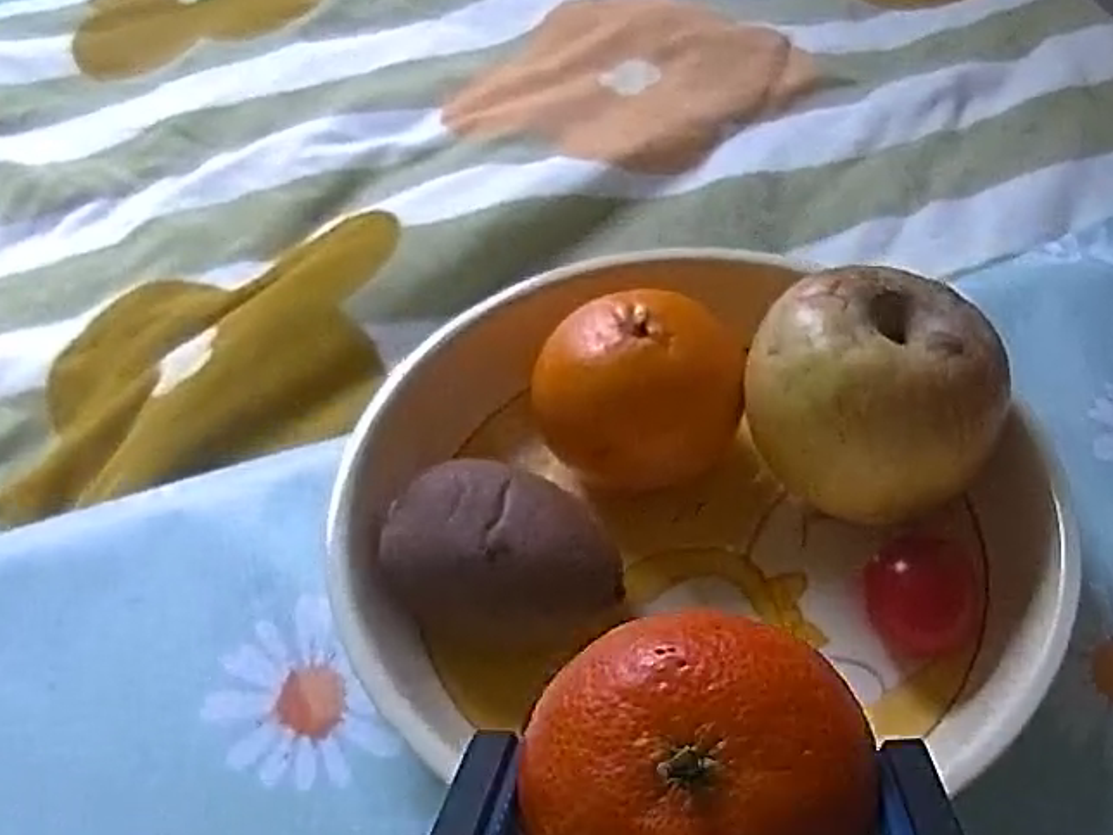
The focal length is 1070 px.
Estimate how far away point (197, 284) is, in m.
0.64
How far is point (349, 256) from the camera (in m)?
0.61
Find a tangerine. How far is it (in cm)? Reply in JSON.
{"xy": [636, 389], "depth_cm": 27.9}
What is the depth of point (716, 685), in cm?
10.4
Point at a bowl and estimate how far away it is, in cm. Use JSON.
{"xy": [723, 538], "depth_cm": 30.1}
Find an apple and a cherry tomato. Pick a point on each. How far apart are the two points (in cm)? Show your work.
Apple: pixel (877, 374), depth ≈ 25.7 cm
Cherry tomato: pixel (915, 585), depth ≈ 26.6 cm
Offset in the image plane ≈ 5.4 cm
Depth offset = 26.6 - 25.7 = 0.9 cm
Straight-line distance = √(offset in the image plane² + depth offset²) = √(5.4² + 0.9²) = 5.5 cm
